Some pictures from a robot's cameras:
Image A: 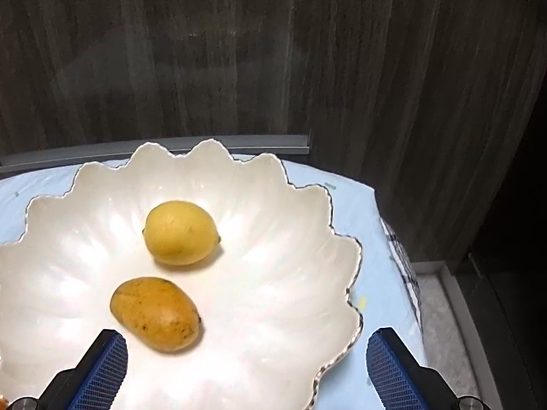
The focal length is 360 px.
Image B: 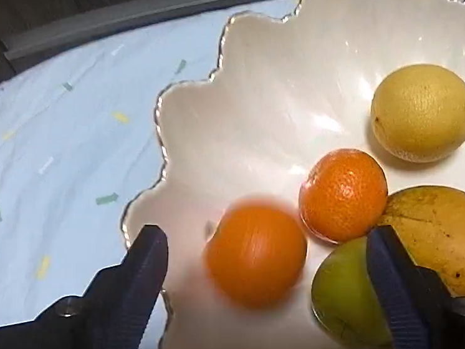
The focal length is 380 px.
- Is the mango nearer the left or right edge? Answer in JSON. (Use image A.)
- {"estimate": "left"}
